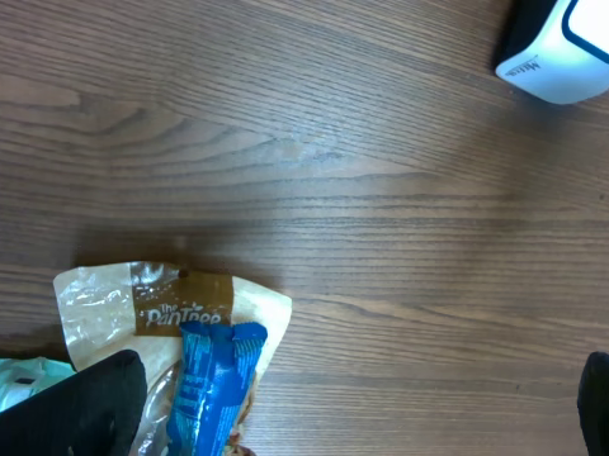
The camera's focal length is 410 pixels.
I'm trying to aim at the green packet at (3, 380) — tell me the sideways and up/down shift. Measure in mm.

left by 224 mm, down by 129 mm

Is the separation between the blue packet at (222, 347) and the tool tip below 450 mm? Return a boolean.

true

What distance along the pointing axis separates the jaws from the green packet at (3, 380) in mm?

119 mm

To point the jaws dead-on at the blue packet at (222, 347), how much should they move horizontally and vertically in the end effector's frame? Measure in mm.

left by 86 mm, down by 115 mm

